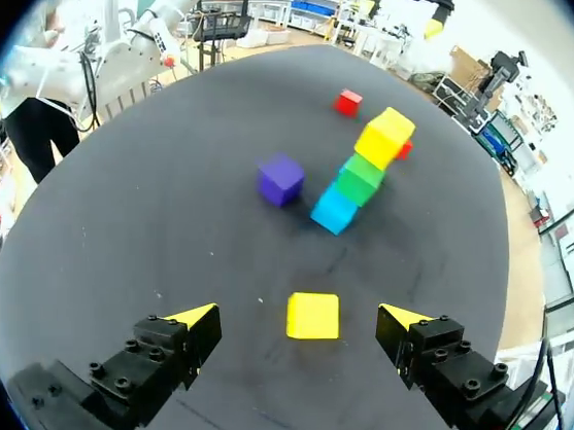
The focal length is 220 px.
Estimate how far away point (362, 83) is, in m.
0.391
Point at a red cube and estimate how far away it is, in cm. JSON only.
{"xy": [349, 100], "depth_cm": 28.2}
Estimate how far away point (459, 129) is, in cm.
45.8
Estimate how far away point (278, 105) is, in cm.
27.5
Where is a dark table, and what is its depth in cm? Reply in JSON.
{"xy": [145, 218], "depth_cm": 16.1}
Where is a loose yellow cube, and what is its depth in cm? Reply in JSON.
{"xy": [311, 314], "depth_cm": 13.6}
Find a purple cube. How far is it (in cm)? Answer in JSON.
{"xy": [280, 179], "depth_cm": 17.7}
